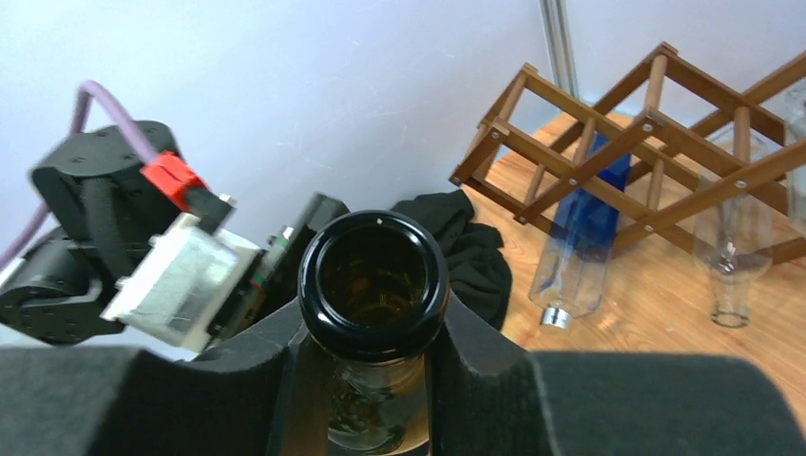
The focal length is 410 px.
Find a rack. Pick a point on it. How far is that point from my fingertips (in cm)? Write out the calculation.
Where the fingertips would meet: pixel (382, 279), depth: about 14.9 cm
Rack: pixel (754, 178), depth: about 37.0 cm
Ahead = object depth - fingertip depth = 37.0 - 14.9 = 22.1 cm
Right of the fingertips: about 33.1 cm
Down from the fingertips: about -6.3 cm
Straight-line distance = sqrt(ahead^2 + right^2 + down^2) = sqrt(22.1^2 + 33.1^2 + (-6.3)^2) = 40.3 cm
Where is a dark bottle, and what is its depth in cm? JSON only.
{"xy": [374, 270], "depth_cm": 10.3}
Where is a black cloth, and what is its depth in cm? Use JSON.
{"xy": [469, 241], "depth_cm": 65.7}
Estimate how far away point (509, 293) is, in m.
0.587
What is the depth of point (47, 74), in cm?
48.0
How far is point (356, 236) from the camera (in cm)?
9.4
